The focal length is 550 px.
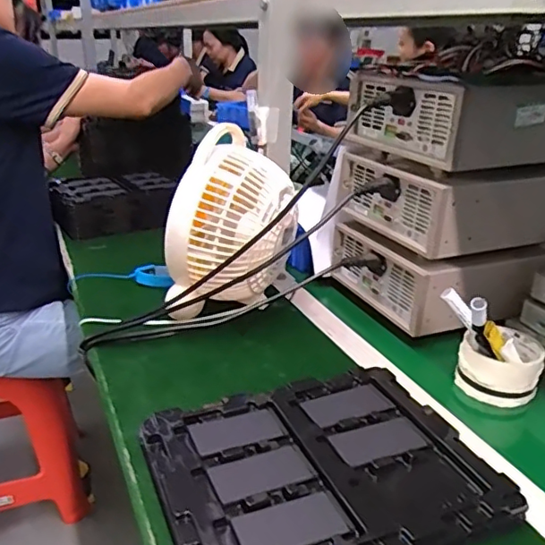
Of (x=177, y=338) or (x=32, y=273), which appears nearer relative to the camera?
(x=177, y=338)

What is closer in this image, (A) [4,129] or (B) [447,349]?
(B) [447,349]

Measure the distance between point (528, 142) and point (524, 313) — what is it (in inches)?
8.57

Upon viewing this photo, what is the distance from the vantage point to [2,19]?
1.193 metres

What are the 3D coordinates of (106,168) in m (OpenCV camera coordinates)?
(-0.461, -0.286, 1.508)

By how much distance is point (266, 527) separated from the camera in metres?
0.414

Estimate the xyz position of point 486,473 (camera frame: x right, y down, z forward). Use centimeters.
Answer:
(18.6, 17.6, 48.2)

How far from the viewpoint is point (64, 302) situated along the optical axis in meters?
1.058

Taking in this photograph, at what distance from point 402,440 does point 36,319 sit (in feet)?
2.576

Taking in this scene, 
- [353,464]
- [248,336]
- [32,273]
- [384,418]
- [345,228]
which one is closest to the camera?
[353,464]

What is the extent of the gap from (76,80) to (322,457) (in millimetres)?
860

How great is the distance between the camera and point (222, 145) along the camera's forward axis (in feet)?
2.400

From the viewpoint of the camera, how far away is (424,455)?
19.74 inches

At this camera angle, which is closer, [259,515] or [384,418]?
[259,515]

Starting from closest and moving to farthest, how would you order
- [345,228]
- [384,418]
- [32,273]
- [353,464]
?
1. [353,464]
2. [384,418]
3. [345,228]
4. [32,273]

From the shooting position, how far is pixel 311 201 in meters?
0.994

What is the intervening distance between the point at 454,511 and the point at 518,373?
22.0 cm

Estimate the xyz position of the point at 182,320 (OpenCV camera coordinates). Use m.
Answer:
(-0.124, 0.067, 0.742)

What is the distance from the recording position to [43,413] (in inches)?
46.34

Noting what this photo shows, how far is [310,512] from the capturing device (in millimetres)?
430

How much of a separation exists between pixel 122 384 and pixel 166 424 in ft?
0.398

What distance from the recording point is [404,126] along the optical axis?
707 mm

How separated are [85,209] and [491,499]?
858 millimetres
